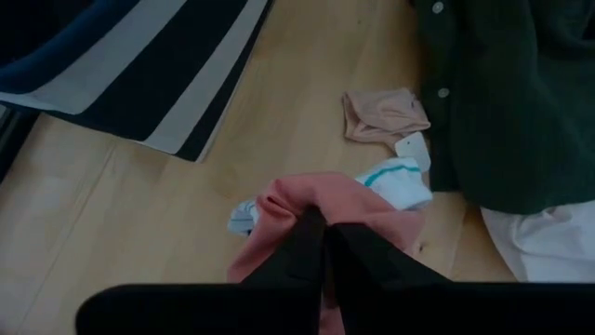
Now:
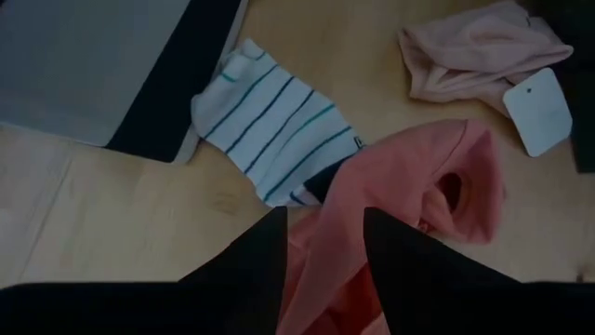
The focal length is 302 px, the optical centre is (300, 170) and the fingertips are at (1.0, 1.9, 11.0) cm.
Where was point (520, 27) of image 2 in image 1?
[406, 108]
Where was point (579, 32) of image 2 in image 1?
[434, 115]
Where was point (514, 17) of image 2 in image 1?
[404, 101]
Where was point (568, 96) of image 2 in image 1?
[429, 148]
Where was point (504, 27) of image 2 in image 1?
[398, 107]
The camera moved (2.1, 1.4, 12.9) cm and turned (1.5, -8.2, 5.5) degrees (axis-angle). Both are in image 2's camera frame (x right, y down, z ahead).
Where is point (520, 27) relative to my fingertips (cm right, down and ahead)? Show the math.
Match in image 1: (406, 108)
Lens distortion: small
Corrected for the turn = (406, 108) rotated by (-1.5, 8.2, -5.5) degrees = (450, 100)
Disparity in y = 100 - 27 = 73 px
Pixels from centre = 100 - 170 = -70 px
Depth = (focal length · move down - pixels from centre · move ahead) / disparity = (302 · 1.4 - (-70) · 12.9) / 73 = (422.8 - (-903)) / 73 = 1325.8 / 73 = 18.2 cm
Right of the camera ≈ 13.5 cm
Down from the camera ≈ -8.7 cm
From the fingertips = (right, down, depth) - fingertips = (13.5, -8.7, 18.2) - (1.0, 1.9, 11.0) = (12.5, -10.6, 7.2) cm
If I closed now, would that point be between the fingertips? no
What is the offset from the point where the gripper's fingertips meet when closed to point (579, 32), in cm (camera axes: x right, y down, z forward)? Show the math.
Match in image 1: (434, 115)
Lens distortion: small
Corrected for the turn = (434, 115) rotated by (-1.5, 8.2, -5.5) degrees = (483, 104)
Disparity in x = 483 - 579 = -96 px
Pixels from centre = 483 - 300 = 183 px
Depth = (focal length · move right - pixels from centre · move ahead) / disparity = (302 · 2.1 - 183 · 12.9) / (-96) = (634.2 - 2360.7) / (-96) = -1726.5 / (-96) = 18.0 cm
Right of the camera ≈ 16.8 cm
Down from the camera ≈ -8.3 cm
From the fingertips = (right, down, depth) - fingertips = (16.8, -8.3, 18.0) - (1.0, 1.9, 11.0) = (15.8, -10.2, 7.0) cm
If I closed now, would that point be between the fingertips? no
